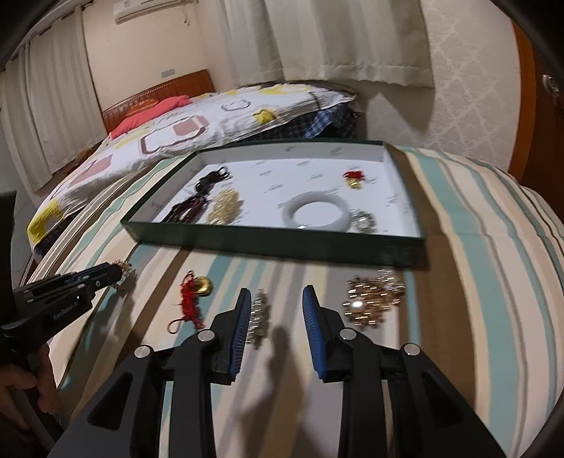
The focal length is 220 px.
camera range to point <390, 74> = 50.5 cm
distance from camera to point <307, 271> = 17.4 cm
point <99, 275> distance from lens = 14.7 cm
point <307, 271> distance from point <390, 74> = 79.0 cm
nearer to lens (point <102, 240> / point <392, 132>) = Point <102, 240>
